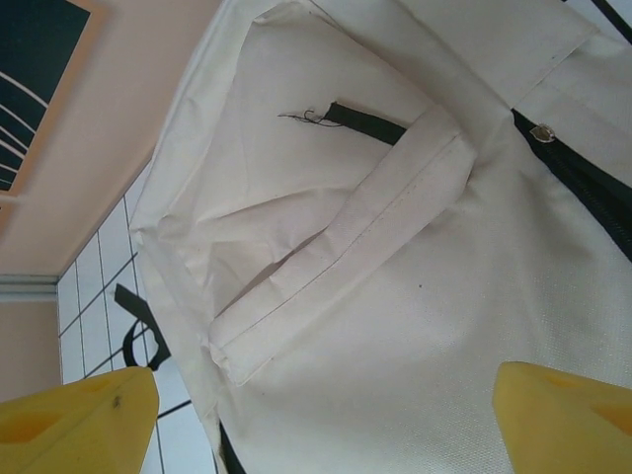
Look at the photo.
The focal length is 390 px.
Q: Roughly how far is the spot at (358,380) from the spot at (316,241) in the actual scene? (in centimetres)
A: 8.2
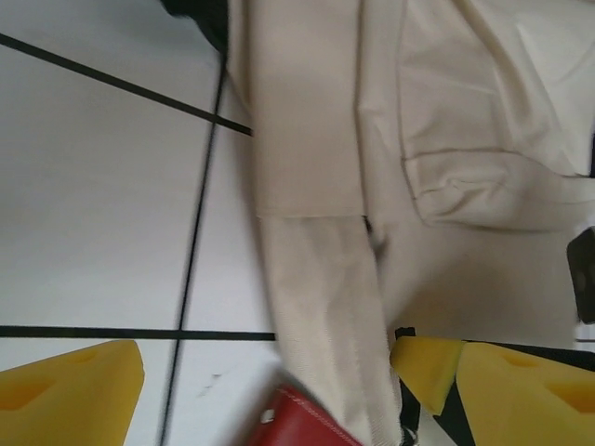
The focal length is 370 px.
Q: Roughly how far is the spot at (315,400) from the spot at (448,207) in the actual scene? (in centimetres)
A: 12.5
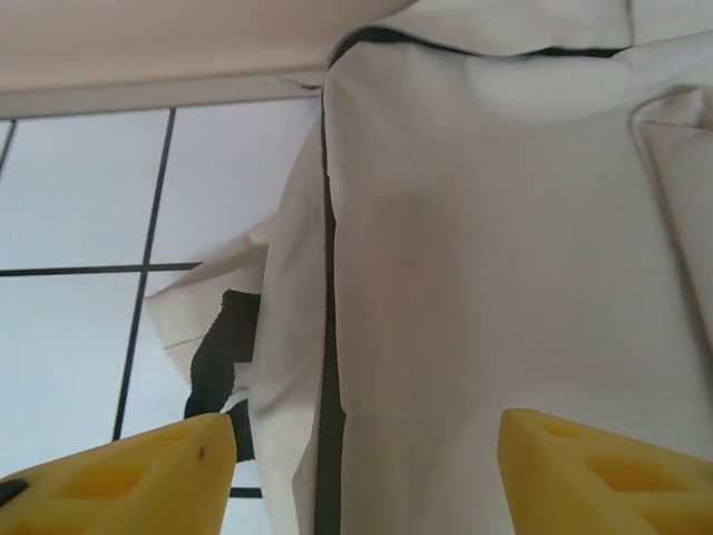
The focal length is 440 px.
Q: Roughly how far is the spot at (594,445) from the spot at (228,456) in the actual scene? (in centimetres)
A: 6.9
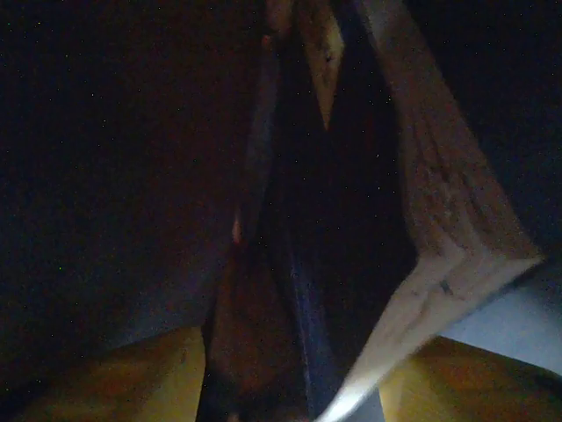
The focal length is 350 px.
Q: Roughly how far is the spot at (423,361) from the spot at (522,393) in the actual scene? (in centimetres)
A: 1.6
